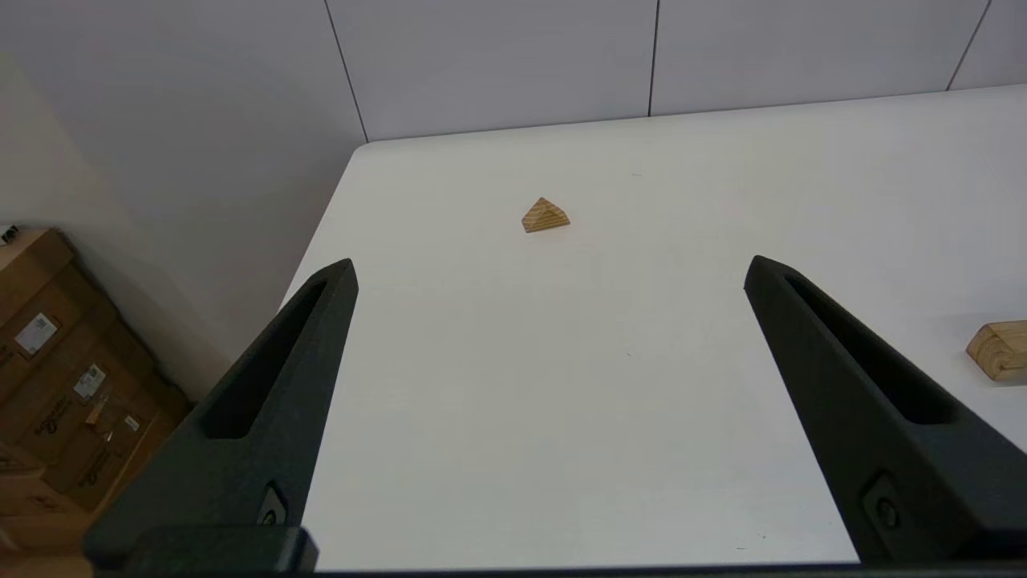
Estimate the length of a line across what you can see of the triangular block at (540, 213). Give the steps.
Actual size ≈ 4.2 cm
Edges: (523, 217), (562, 209)
Apparent size = sqrt((562 - 523)^2 + (217 - 209)^2) = 40 px
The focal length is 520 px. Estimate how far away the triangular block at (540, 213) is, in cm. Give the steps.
Distance = focal length * actual size / apparent size = 520 * 4.2 / 40 = 54.6 cm
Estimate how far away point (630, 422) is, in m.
0.366
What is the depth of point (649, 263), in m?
0.490
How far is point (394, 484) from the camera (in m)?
0.343
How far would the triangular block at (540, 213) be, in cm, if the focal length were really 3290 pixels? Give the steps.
Distance = focal length * actual size / apparent size = 3290 * 4.2 / 40 = 345.4 cm
